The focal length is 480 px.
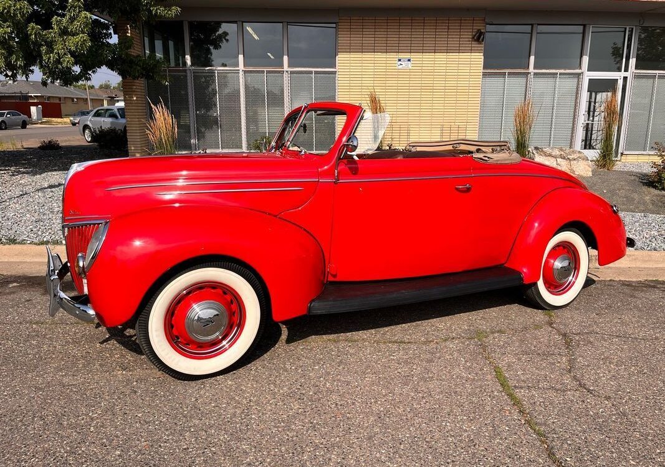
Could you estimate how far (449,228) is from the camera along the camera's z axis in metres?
3.76

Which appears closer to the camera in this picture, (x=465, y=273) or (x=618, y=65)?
(x=465, y=273)

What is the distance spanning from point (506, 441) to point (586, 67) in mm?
12514

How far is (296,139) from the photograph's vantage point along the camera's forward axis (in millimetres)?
4098

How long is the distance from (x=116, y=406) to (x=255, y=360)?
905 mm

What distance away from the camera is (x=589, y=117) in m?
12.5

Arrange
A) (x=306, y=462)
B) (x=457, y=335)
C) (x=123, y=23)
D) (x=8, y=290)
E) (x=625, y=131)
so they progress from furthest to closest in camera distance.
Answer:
(x=625, y=131), (x=123, y=23), (x=8, y=290), (x=457, y=335), (x=306, y=462)

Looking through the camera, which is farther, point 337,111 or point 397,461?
point 337,111

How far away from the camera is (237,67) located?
39.5ft

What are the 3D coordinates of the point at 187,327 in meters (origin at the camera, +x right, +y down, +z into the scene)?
(-0.88, 0.57, 2.92)

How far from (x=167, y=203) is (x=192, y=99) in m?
9.83

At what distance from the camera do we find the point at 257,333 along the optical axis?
3.11m

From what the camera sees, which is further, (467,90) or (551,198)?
(467,90)

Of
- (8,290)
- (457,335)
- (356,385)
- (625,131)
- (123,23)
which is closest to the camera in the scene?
(356,385)

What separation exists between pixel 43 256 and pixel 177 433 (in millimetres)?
4006

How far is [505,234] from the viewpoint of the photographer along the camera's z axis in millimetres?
3988

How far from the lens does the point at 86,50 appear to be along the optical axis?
29.1ft

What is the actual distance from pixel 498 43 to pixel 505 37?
23 centimetres

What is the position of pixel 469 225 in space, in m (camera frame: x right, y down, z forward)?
(1.10, -0.07, 3.83)

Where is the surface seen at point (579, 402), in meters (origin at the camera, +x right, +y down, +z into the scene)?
(1.44, 0.98, 2.79)

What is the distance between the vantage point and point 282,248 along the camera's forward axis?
3.07 metres

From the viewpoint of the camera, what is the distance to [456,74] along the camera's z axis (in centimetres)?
1199

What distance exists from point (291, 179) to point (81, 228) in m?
1.40
